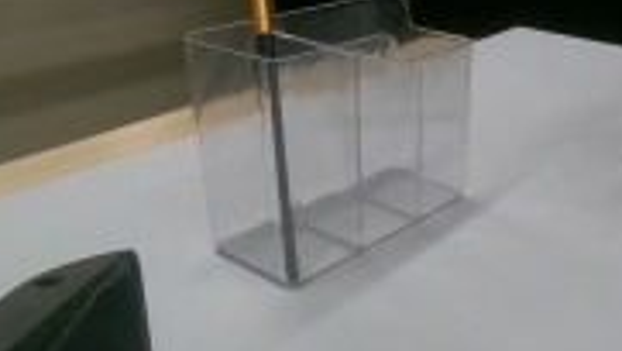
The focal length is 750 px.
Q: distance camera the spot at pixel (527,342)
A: 28 cm
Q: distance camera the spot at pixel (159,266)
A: 35 cm
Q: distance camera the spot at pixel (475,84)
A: 58 cm
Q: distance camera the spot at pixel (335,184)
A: 32 cm
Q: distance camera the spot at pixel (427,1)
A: 158 cm
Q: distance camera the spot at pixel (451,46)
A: 35 cm
